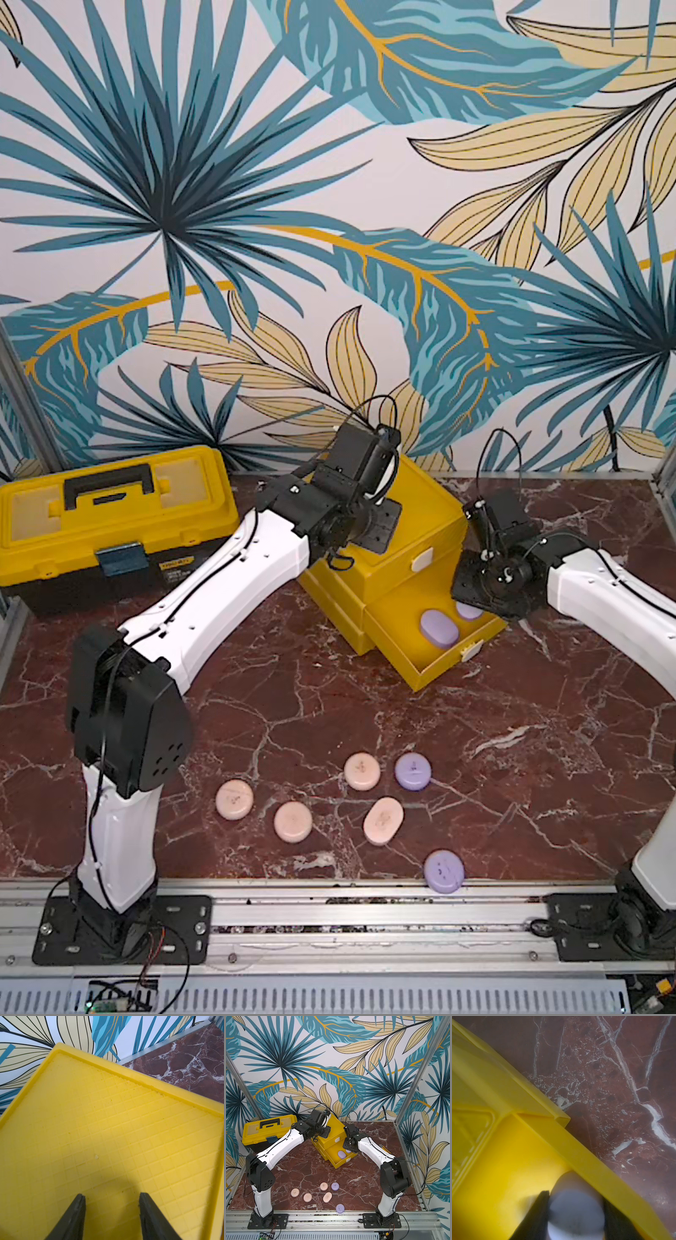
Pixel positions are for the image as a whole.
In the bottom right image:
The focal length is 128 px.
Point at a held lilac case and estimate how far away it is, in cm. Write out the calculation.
Location: (576, 1215)
Edges: (548, 1206), (603, 1206)
Span in pixels = 603 - 548 = 55 px
True span: about 3.4 cm
Depth = focal length * true span / span in pixels = 128 * 3.4 / 55 = 7.9 cm
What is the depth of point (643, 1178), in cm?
19.0
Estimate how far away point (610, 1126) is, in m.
0.198
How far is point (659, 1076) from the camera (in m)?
0.183
